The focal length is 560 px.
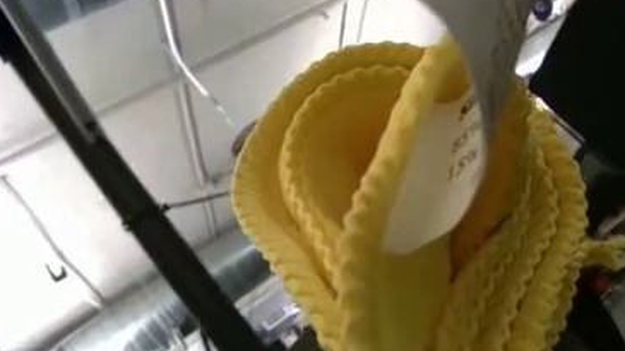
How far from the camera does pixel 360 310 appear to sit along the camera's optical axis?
69 mm

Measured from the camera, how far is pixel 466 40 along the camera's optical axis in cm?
7.0

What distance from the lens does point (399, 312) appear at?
0.071m

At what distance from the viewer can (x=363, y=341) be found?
6.7 cm

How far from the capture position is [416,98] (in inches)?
2.98

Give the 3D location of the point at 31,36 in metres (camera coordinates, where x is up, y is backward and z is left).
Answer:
(0.140, -0.591, 0.281)

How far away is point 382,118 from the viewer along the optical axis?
0.092 metres

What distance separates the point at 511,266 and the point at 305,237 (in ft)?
0.102

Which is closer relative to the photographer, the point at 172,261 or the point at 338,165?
the point at 338,165

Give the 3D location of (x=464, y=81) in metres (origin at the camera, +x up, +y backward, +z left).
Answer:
(0.013, -0.075, -0.021)

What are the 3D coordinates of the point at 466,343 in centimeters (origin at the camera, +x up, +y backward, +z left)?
(-2.2, -7.2, -2.1)

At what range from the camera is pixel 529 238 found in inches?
3.22

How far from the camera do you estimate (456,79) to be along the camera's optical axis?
0.075 m

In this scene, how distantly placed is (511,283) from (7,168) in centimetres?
261.5

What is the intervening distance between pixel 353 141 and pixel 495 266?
0.100 ft

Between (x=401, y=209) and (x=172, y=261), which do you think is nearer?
(x=401, y=209)

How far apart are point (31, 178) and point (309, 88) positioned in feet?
8.771

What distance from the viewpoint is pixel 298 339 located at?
7.0 centimetres

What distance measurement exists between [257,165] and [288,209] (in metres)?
0.010
